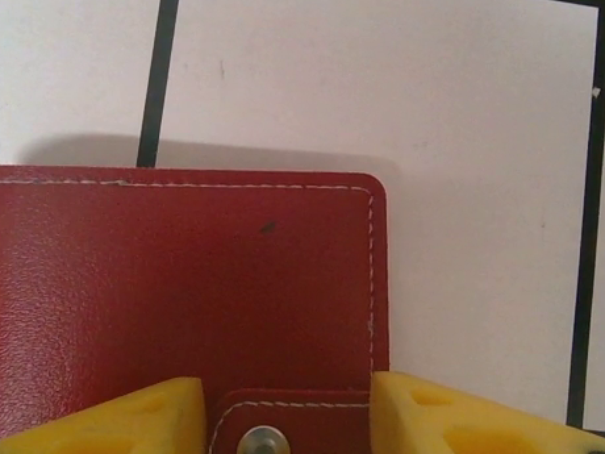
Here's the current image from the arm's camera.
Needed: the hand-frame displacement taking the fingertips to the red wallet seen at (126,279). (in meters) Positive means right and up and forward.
-0.028, 0.021, 0.009
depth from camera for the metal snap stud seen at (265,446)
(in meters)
0.090
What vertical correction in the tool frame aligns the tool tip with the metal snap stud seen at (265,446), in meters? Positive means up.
-0.005
